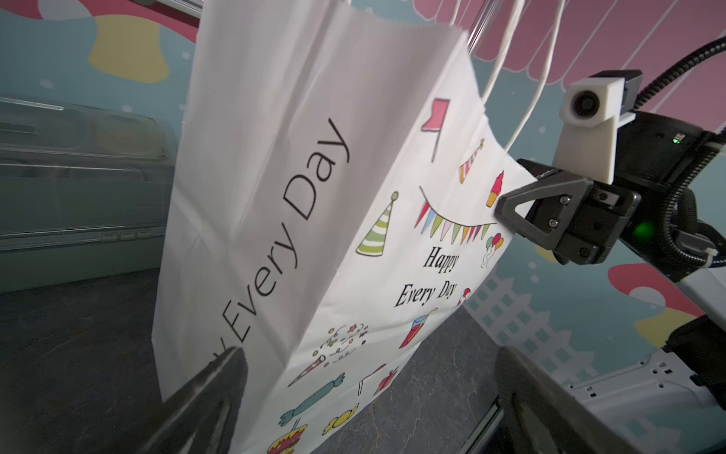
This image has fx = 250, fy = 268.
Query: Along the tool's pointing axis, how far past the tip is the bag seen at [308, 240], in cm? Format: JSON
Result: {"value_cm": 4.5}
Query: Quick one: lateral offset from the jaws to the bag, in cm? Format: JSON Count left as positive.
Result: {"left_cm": 2.9}
